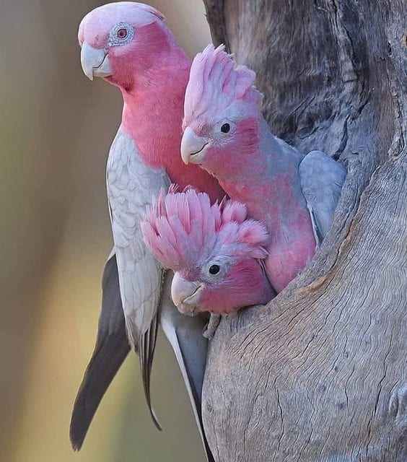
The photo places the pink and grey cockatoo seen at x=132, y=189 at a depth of 706mm.
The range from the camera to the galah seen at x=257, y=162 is 651mm.
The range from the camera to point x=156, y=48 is 683mm.
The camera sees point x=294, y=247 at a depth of 664mm.
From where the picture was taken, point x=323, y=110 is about 743mm away.
